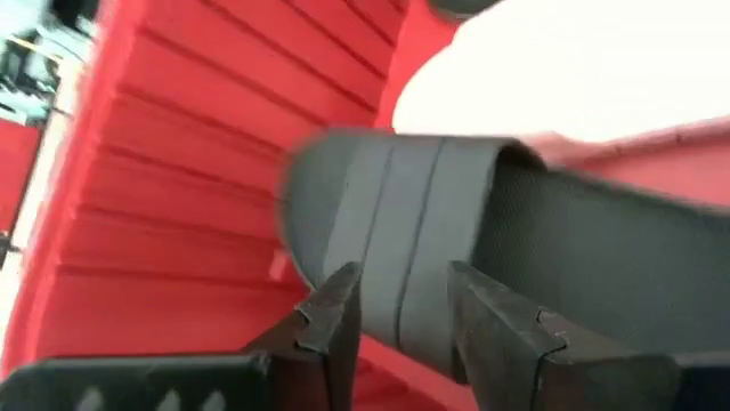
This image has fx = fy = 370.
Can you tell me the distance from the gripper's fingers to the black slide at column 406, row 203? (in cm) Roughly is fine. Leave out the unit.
4
